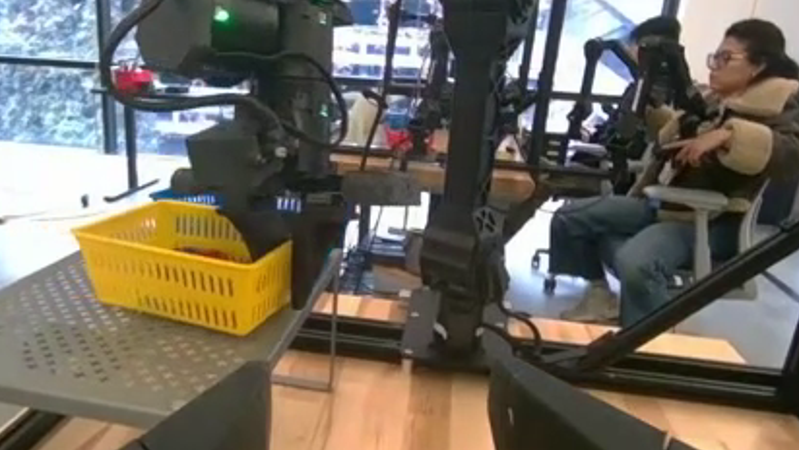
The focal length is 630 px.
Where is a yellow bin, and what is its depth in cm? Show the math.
Position in the image: (218, 293)
Endpoints: (74, 234), (290, 287)
Size in the image = √((290 − 74)² + (287 − 234)²) = 222 px
Physical size ≈ 15.7 cm
Depth = focal length × physical size / size in the image = 630 × 15.7 / 222 = 44.6 cm
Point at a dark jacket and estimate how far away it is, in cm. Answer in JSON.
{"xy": [768, 152], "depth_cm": 192.7}
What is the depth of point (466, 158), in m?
0.64
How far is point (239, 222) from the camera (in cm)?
44.9
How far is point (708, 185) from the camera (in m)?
2.07
